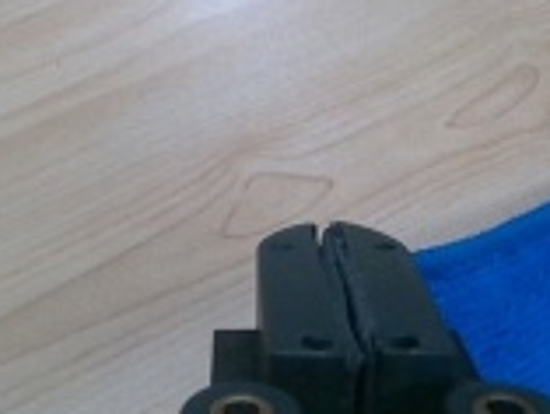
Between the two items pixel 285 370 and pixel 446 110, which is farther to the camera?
pixel 446 110

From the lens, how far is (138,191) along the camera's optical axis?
180mm

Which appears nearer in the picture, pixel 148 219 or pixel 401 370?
pixel 401 370

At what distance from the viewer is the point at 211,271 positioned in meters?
0.169

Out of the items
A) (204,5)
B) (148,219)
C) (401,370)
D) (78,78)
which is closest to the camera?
(401,370)

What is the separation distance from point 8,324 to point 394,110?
0.110 m

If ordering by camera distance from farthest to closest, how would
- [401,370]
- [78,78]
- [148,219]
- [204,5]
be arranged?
[204,5] → [78,78] → [148,219] → [401,370]

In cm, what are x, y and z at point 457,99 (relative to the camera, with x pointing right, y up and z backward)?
(4.8, 2.8, -20.8)

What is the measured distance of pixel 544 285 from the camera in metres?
0.176

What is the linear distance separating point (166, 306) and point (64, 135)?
0.054m

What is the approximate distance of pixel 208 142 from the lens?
0.190 meters

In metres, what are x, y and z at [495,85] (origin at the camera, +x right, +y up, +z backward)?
(0.060, 0.033, -0.213)

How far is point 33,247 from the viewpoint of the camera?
0.168m

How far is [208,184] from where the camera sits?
0.601 ft

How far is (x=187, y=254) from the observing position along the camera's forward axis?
0.561 feet

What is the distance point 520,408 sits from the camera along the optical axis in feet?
0.243

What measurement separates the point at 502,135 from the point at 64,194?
11.3cm

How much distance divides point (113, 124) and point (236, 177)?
0.034m

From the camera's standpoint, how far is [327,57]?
0.695ft

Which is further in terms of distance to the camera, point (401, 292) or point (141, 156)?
point (141, 156)

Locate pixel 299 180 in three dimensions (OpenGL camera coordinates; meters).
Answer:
(0.006, 0.006, -0.187)

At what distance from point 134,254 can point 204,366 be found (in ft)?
0.103

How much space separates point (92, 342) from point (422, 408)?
0.093 metres
